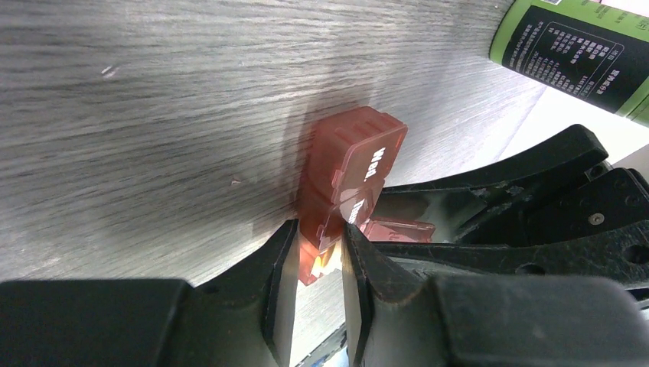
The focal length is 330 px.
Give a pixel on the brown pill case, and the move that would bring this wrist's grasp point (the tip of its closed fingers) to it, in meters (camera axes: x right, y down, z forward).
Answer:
[357,154], offset (0.015, -0.029, -0.031)

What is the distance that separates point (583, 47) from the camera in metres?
0.185

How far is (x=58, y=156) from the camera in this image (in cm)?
6.9

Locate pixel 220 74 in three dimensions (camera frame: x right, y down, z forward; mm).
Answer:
(-27, -29, 86)

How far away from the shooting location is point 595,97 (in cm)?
19.4

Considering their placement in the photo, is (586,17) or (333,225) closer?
(333,225)

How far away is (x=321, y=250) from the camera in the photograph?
15.1 cm

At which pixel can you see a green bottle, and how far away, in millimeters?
(582, 53), 186 millimeters

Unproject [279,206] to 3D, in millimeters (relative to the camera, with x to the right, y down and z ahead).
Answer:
(-20, 10, 145)

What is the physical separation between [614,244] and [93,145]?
0.542ft

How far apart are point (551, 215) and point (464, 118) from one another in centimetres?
13.4

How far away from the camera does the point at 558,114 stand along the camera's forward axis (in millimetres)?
543

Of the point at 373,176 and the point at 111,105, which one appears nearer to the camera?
the point at 111,105

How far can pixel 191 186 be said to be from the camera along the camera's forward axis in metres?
0.101

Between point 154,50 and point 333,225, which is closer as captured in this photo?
point 154,50

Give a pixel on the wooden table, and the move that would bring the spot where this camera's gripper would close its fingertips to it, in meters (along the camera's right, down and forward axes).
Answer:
(154, 114), offset (-0.038, -0.035, -0.071)

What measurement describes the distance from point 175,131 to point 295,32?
1.72 inches

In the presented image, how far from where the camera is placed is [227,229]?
12.8 centimetres

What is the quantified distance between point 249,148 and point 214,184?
0.053ft

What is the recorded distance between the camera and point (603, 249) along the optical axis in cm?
11.9
